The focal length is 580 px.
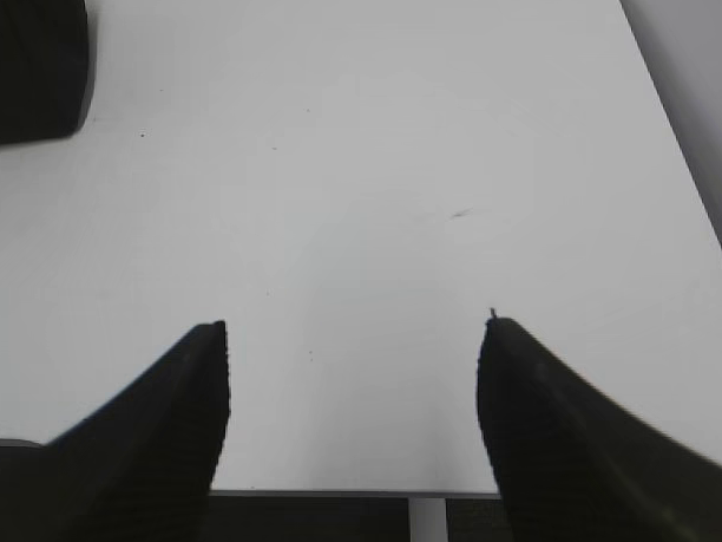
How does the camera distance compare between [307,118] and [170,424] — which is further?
[307,118]

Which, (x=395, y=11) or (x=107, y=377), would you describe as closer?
(x=107, y=377)

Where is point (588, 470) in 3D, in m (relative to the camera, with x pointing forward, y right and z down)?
(0.073, 0.028, 0.024)

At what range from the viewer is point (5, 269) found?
1.143ft

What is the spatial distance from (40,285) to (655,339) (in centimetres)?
34.9

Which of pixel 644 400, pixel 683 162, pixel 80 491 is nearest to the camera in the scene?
pixel 80 491

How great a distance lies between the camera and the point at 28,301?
0.338m

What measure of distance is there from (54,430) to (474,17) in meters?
0.398

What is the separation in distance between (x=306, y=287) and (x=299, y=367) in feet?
0.158

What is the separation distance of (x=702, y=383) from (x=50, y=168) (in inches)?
16.22

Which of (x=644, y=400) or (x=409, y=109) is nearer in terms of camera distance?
(x=644, y=400)

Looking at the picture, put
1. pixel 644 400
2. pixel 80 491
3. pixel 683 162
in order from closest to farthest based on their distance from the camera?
pixel 80 491
pixel 644 400
pixel 683 162

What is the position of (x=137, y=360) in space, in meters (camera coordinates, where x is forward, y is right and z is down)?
(0.318, -0.121, 0.048)

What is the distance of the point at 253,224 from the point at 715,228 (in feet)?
0.967

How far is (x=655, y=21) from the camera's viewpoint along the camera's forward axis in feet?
1.449

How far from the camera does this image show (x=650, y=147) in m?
0.382

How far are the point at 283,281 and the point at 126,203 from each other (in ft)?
0.392

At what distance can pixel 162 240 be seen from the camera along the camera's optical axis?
355 millimetres

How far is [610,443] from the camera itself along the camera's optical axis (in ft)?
0.251

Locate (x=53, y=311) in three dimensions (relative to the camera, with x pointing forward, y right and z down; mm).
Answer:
(335, -176, 23)

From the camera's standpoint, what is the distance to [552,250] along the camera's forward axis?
0.344 meters

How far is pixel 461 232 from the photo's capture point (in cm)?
35.2

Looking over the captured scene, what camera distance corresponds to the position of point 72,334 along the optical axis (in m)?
0.327
